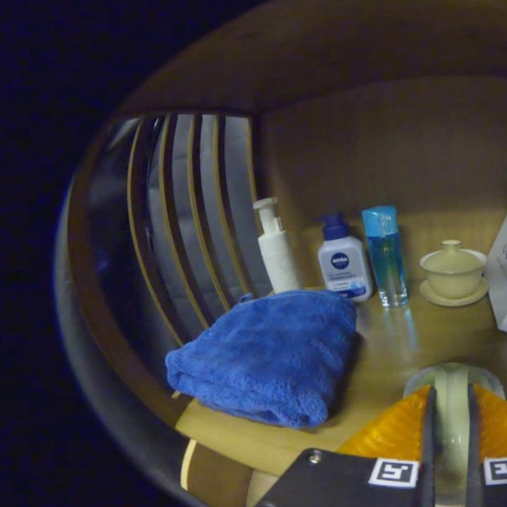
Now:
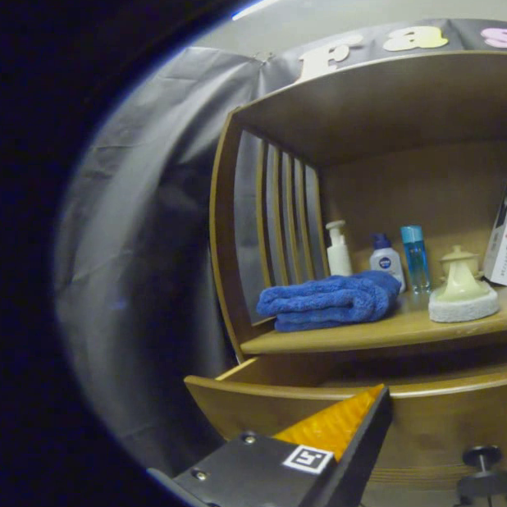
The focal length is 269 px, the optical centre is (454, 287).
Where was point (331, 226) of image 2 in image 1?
[261, 205]
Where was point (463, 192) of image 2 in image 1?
[471, 148]
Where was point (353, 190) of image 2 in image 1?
[301, 141]
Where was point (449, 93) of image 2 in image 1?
out of view
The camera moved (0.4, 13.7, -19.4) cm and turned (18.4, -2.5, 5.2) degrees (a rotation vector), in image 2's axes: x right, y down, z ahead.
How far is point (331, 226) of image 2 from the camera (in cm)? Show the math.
In image 1: (261, 205)
Lens distortion: too large to triangulate
Depth by eye ≈ 49.2 cm
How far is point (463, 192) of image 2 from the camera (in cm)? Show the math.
In image 1: (471, 148)
Lens distortion: too large to triangulate
Depth by eye ≈ 57.4 cm
